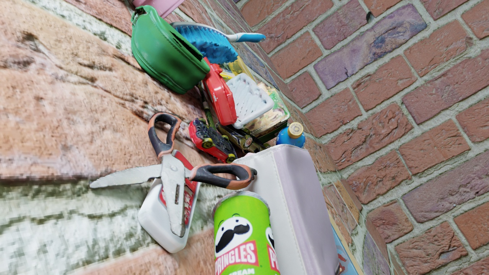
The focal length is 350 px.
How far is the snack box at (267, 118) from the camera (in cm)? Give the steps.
Edges: (274, 88), (247, 132)
Actual size parallel to the image plane ≈ 12.1 cm
Apparent size = √((274 - 247)² + (132 - 88)²) = 52 px
Distance = focal length × actual size / apparent size = 350 × 12.1 / 52 = 81.4 cm
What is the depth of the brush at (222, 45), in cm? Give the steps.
Edges: (170, 24), (264, 40)
Actual size parallel to the image plane ≈ 21.4 cm
Apparent size = √((264 - 170)² + (40 - 24)²) = 95 px
Distance = focal length × actual size / apparent size = 350 × 21.4 / 95 = 78.8 cm
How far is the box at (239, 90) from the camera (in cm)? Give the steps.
Edges: (203, 58), (262, 113)
Actual size parallel to the image plane ≈ 14.9 cm
Apparent size = √((262 - 203)² + (113 - 58)²) = 81 px
Distance = focal length × actual size / apparent size = 350 × 14.9 / 81 = 64.4 cm
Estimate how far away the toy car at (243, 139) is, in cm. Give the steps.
Edges: (216, 124), (263, 150)
Actual size parallel to the image plane ≈ 10.1 cm
Apparent size = √((263 - 216)² + (150 - 124)²) = 54 px
Distance = focal length × actual size / apparent size = 350 × 10.1 / 54 = 65.5 cm
